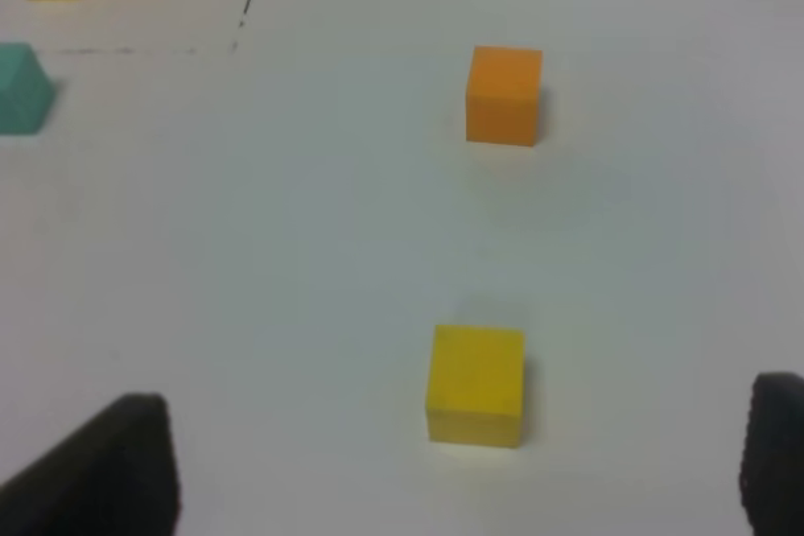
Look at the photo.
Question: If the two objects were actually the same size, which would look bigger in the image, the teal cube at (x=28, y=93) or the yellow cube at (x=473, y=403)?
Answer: the yellow cube

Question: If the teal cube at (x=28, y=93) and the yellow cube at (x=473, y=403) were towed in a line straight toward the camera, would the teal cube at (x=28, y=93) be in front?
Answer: no

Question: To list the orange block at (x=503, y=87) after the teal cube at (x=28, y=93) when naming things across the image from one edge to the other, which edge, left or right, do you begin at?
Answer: left

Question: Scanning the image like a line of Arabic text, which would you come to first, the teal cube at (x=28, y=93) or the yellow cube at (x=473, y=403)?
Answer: the yellow cube

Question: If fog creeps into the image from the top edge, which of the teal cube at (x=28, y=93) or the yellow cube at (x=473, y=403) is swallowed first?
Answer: the teal cube

